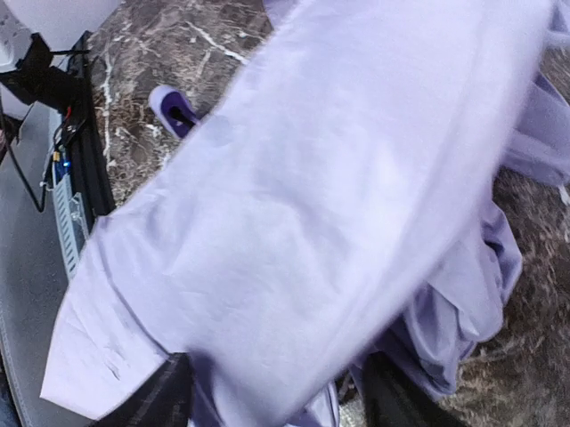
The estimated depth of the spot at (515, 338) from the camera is 6 in.
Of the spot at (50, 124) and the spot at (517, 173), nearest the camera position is the spot at (517, 173).
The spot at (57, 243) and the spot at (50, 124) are 10 in apart.
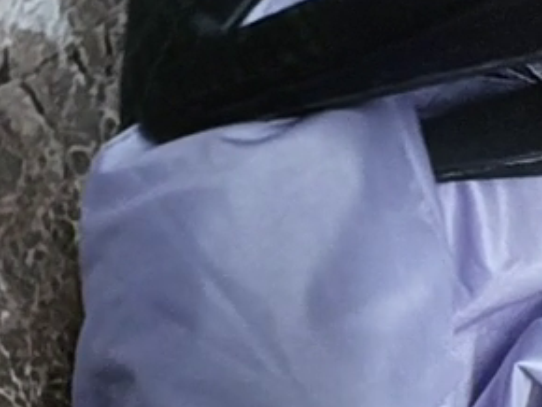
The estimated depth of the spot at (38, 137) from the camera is 4 in.
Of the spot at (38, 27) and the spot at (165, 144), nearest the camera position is the spot at (165, 144).
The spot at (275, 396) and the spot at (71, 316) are 2 in apart.
